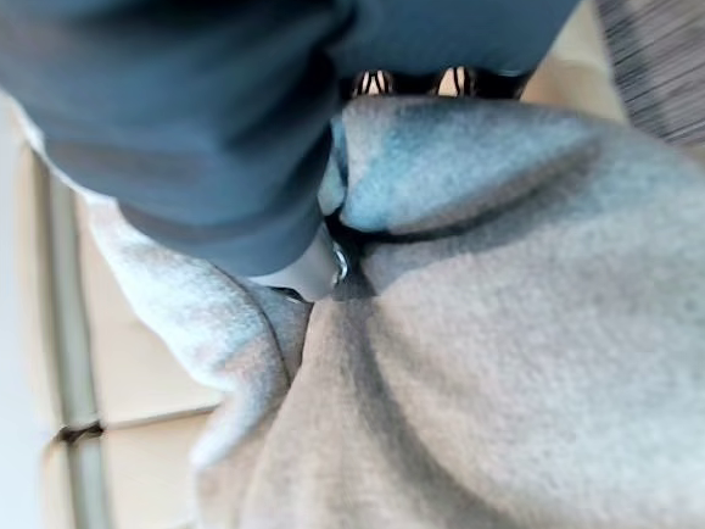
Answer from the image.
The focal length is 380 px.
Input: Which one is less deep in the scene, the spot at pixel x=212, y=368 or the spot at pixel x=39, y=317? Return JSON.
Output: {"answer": "spot at pixel x=212, y=368"}
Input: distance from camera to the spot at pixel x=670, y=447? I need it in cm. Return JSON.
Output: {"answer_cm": 8.4}
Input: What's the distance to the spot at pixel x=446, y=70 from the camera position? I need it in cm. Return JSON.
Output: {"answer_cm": 8.5}
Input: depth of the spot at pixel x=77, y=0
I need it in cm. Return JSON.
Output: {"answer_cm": 3.7}
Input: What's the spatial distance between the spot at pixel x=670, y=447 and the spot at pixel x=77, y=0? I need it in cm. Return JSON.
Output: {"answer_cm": 12.3}
